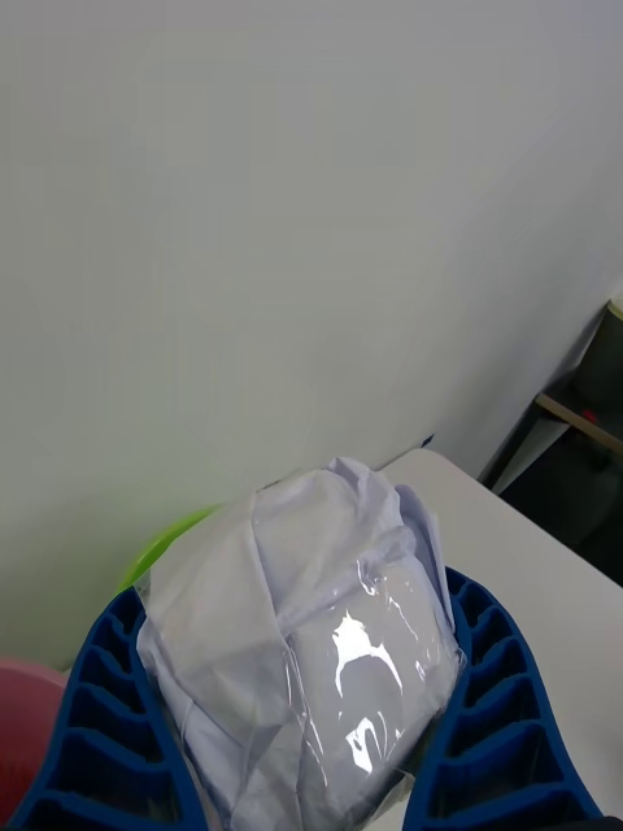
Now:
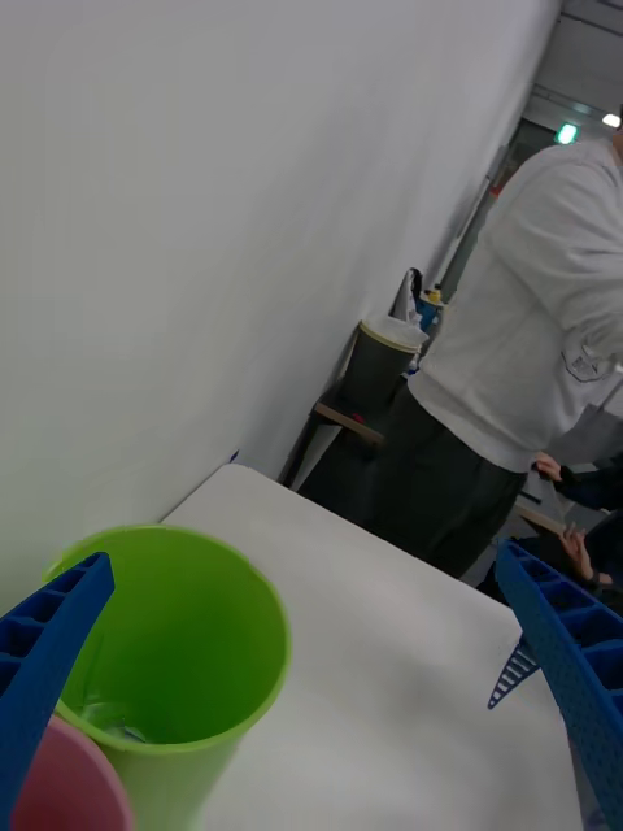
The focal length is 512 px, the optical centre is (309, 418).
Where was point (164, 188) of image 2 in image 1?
[343, 92]
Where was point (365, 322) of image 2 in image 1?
[615, 302]
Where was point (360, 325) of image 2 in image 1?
[608, 305]
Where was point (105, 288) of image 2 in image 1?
[263, 221]
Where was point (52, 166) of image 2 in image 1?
[185, 46]
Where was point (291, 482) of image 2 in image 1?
[493, 482]
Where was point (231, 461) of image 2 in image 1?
[423, 446]
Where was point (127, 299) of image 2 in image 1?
[293, 237]
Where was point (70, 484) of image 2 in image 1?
[223, 447]
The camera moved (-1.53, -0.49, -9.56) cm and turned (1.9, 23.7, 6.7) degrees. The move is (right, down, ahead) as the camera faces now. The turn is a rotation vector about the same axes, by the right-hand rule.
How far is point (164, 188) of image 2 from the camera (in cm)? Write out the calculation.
In image 1: (343, 92)
Lens distortion: small
With the camera's turn undone = (343, 92) rotated by (-1.9, -23.7, -6.7) degrees = (85, 103)
Shift in y = 103 - 188 = -85 px
Pixels from centre = 103 - 418 = -315 px
Depth = (focal length × move down - pixels from centre × move ahead) / shift = (512 × (-0.49) - (-315) × (-9.56)) / (-85) = (-250.88 - 3011.4) / (-85) = -3262.28 / (-85) = 38.4 cm
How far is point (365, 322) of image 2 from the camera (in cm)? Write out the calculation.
In image 1: (615, 302)
Lens distortion: small
With the camera's turn undone = (615, 302) rotated by (-1.9, -23.7, -6.7) degrees = (361, 315)
Shift in y = 315 - 322 = -7 px, too small to triangulate
Depth by eye ≈ 161.9 cm
